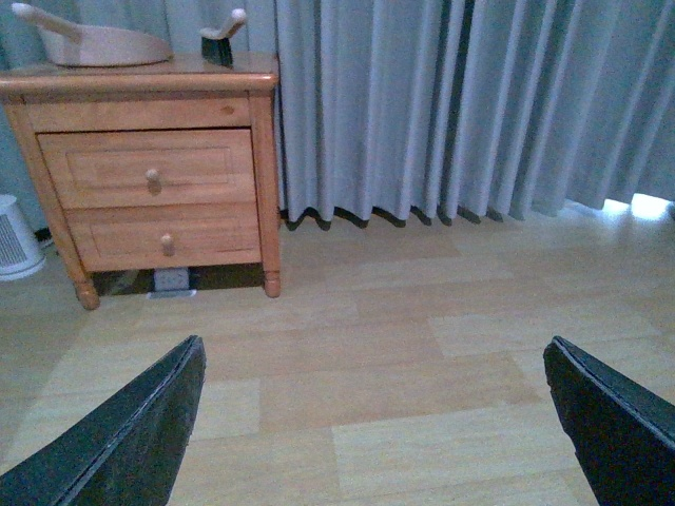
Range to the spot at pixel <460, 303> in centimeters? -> 104.6cm
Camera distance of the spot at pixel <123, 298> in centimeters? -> 105.0cm
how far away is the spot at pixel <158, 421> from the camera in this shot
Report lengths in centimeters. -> 7.9cm
